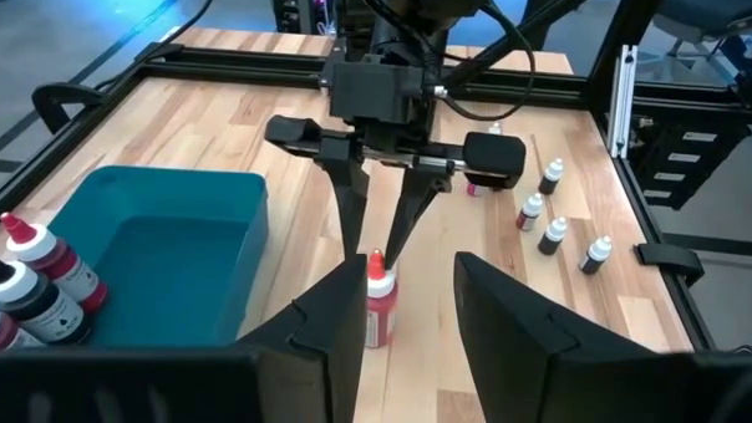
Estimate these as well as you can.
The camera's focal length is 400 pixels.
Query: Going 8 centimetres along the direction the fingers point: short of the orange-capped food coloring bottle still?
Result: yes
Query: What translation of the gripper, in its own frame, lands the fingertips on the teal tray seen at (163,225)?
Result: 25.1 centimetres left / 12.2 centimetres down / 31.6 centimetres forward
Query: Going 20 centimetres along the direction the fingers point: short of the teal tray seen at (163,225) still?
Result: yes
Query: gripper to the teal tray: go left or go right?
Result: left
